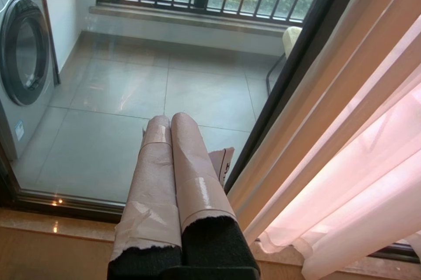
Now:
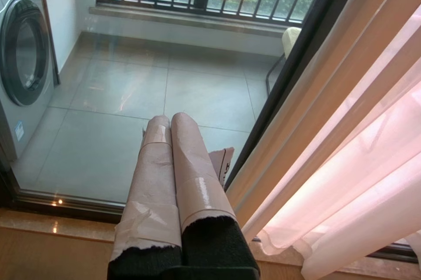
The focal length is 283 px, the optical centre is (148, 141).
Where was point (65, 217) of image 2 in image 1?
[65, 217]
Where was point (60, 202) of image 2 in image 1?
[60, 201]
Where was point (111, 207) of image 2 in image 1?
[111, 207]
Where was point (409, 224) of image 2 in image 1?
[410, 224]
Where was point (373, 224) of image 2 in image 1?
[373, 224]
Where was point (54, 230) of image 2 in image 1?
[54, 230]
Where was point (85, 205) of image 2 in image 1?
[85, 204]
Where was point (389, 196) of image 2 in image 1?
[390, 196]
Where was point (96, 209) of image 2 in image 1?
[96, 208]
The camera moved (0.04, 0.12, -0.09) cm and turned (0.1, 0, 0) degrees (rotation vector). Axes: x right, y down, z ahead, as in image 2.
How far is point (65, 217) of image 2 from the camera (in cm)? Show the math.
Same point in image 1: (65, 217)
Lens distortion: small
With the camera's turn undone = (65, 217) rotated by (-0.1, 0, 0) degrees = (65, 218)
Parallax in y = 218 - 217 = 1 px, too small to triangulate
Depth: about 107.6 cm
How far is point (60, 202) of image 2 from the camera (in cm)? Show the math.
Same point in image 1: (60, 201)
Lens distortion: small
With the camera's turn undone = (60, 201) rotated by (-0.1, 0, 0) degrees = (60, 202)
Parallax in x = 60 - 60 = 0 px, too small to triangulate
Depth: about 107.3 cm
